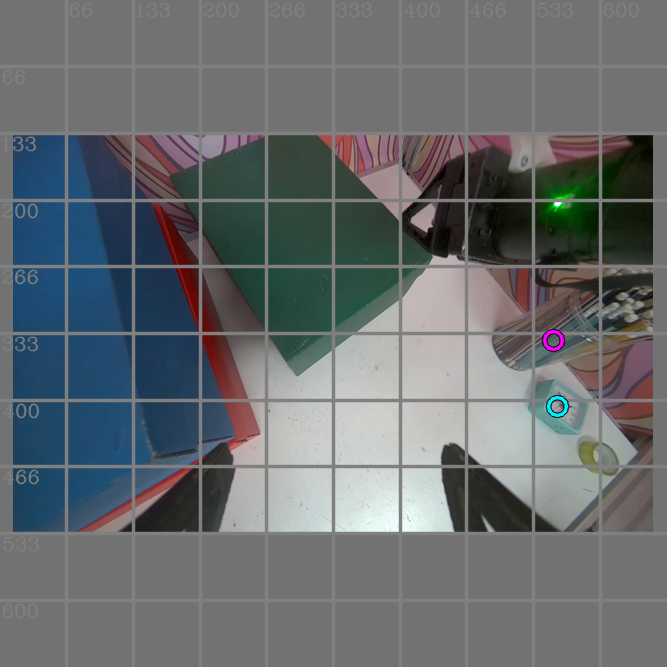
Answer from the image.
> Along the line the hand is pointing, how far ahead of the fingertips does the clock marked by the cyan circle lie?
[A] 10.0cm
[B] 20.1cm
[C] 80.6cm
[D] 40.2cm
B
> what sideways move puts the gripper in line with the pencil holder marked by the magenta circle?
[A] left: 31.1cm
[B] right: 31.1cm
B
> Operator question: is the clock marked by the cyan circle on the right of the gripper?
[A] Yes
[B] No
A
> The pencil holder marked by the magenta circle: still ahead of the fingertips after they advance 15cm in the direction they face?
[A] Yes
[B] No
A
